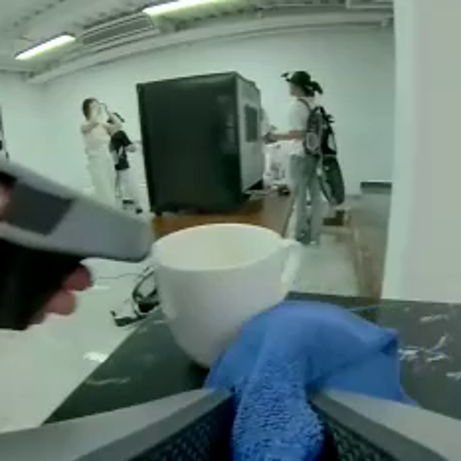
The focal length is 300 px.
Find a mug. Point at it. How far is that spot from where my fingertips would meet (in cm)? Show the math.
Where the fingertips would meet: pixel (254, 385), depth ≈ 10.7 cm
Mug: pixel (214, 276), depth ≈ 14.8 cm
Forward = object depth - fingertip depth = 14.8 - 10.7 = 4.1 cm
Right of the fingertips ≈ -2.3 cm
Down from the fingertips ≈ -3.7 cm
Total distance = √(forward² + right² + down²) = √(4.1² + (-2.3)² + (-3.7)²) = 6.0 cm
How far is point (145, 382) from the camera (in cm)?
18.4
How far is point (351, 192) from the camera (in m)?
4.32
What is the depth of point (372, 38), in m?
3.50
